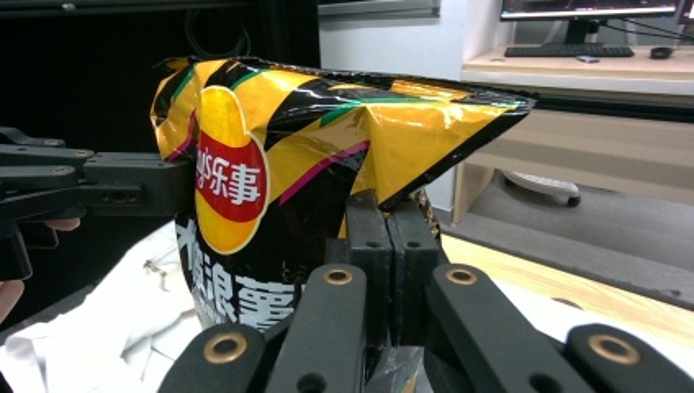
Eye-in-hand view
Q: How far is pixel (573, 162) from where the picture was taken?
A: 131.0 cm.
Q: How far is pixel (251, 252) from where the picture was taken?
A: 13.0 cm.
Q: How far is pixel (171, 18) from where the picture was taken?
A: 127.2 cm.
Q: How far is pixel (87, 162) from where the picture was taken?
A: 15.7 cm.
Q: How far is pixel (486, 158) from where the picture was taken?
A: 149.7 cm.
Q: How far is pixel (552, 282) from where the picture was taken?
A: 50.3 cm.
